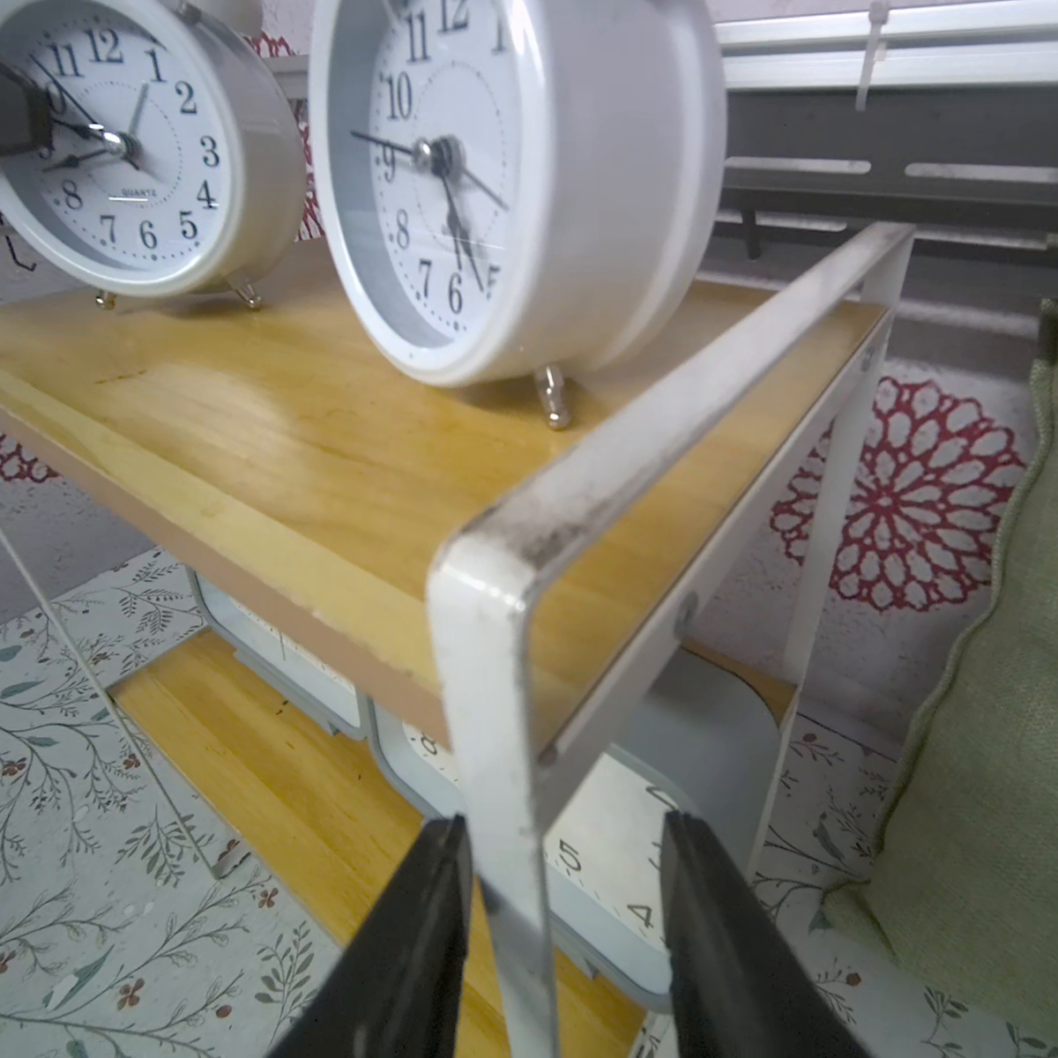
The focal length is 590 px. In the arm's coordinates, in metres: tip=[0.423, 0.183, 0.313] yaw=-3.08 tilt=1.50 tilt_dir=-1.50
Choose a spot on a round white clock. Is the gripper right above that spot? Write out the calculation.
Round white clock: pixel (520, 126)
Where the gripper would land: (567, 855)
Gap right in the image ≈ -0.006 m
Gap up in the image ≈ 0.051 m
Image right, in the arm's axes = (cos(yaw), sin(yaw)) = (cos(-3.08), sin(-3.08)) = (-0.998, -0.062)
Image up, in the arm's axes = (-sin(yaw), cos(yaw)) = (0.062, -0.998)
Move = gap right × image right + gap up × image up = -0.006 × (-0.998, -0.062) + 0.051 × (0.062, -0.998) = (0.009, -0.051) m
Target = tip + move = (0.423, 0.183) + (0.009, -0.051) = (0.432, 0.132) m
Length of the move = √(0.009² + (-0.051)²) = 0.052 m
Lined up (within 0.02 m)? 0.052 ≥ 0.02, so no
